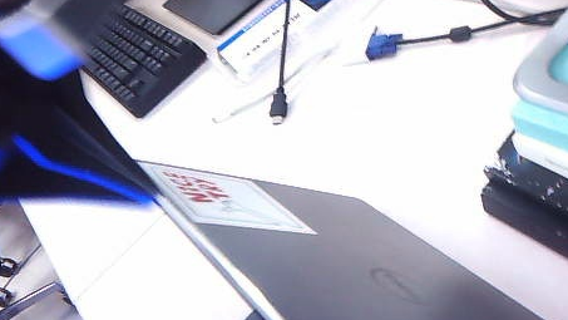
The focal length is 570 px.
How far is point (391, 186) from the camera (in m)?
0.538
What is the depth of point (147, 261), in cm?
61.9
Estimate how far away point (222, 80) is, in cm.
79.2
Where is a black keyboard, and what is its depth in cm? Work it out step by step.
Location: (137, 59)
Edges: (109, 92), (167, 28)
Apparent span = sqrt((167 - 109)^2 + (92 - 28)^2) = 86 px
True span ≈ 13.0 cm
Distance = focal length * true span / apparent span = 570 * 13.0 / 86 = 86.2 cm
